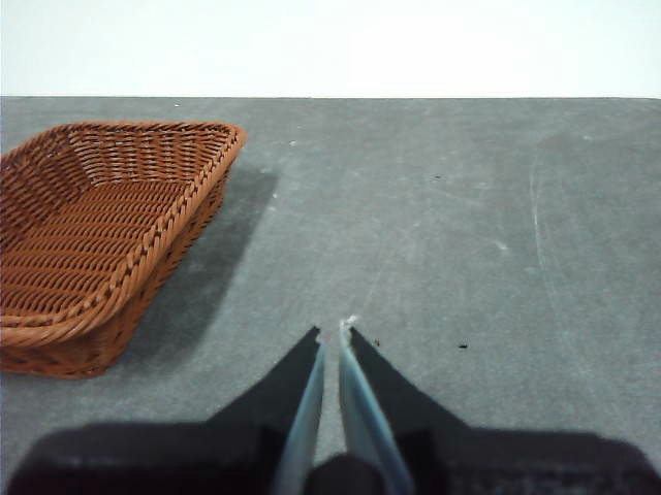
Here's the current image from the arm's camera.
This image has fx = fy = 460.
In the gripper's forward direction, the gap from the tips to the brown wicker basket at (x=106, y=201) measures 30.5 centimeters.
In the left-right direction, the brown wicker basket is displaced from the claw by 21.4 centimeters left.
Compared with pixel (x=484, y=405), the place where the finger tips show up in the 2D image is higher.
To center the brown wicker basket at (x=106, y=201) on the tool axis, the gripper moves 21.4 centimeters left and 4.6 centimeters down.
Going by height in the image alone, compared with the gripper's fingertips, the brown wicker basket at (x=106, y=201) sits higher.
